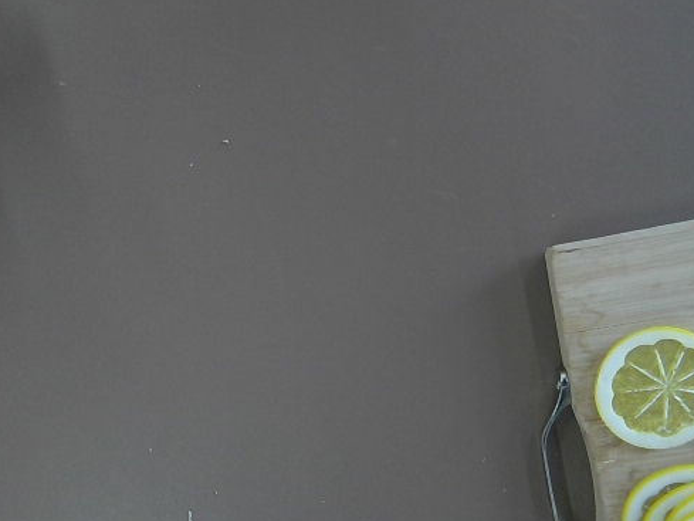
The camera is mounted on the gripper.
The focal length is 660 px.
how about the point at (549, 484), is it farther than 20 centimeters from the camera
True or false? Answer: true
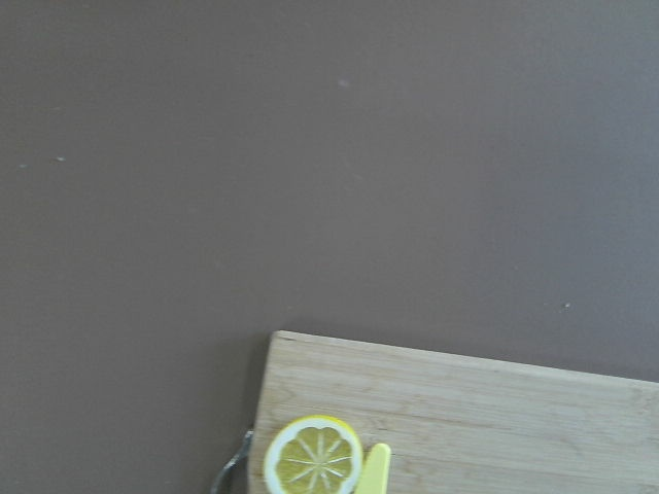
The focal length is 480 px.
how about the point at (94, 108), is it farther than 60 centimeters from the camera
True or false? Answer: false
